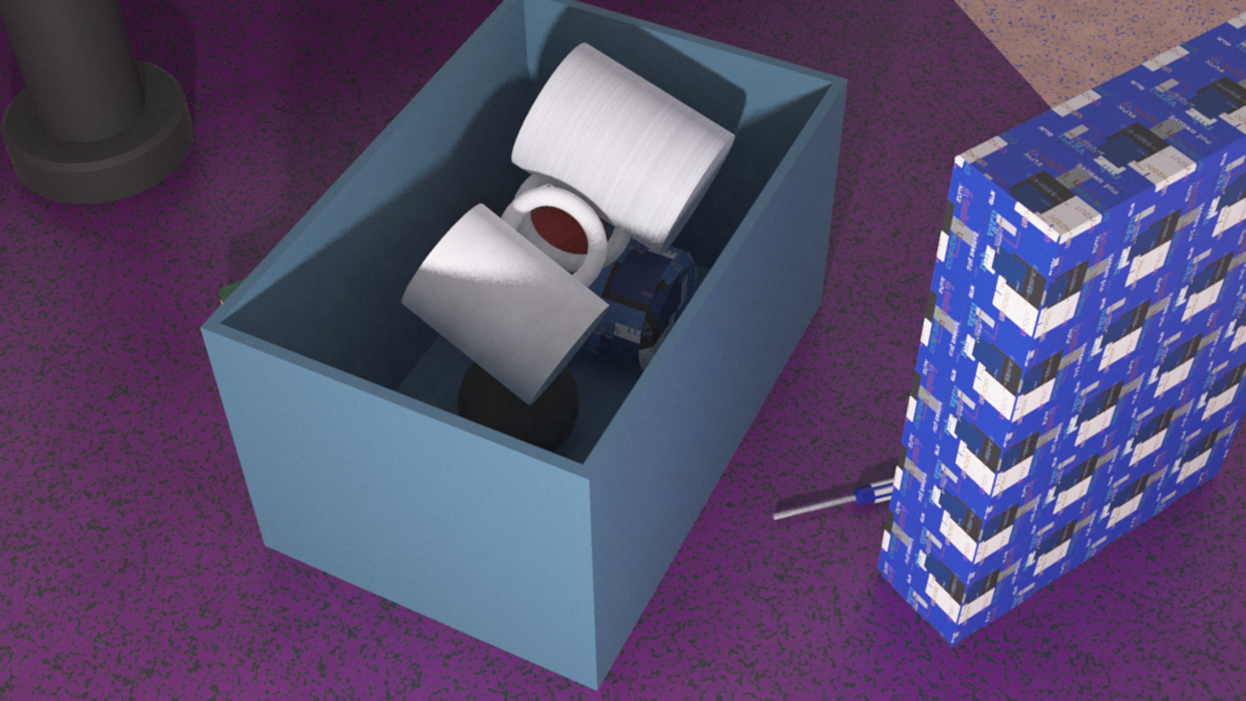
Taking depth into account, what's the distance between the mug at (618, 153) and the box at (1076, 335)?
My estimate is 267 mm.
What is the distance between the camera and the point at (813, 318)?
The point at (813, 318) sits about 964 mm away.
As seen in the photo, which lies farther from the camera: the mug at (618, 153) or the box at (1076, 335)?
It would be the mug.
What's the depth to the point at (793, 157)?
806 mm, roughly.
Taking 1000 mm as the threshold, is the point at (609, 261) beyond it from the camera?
Nope
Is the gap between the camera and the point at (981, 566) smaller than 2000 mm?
Yep
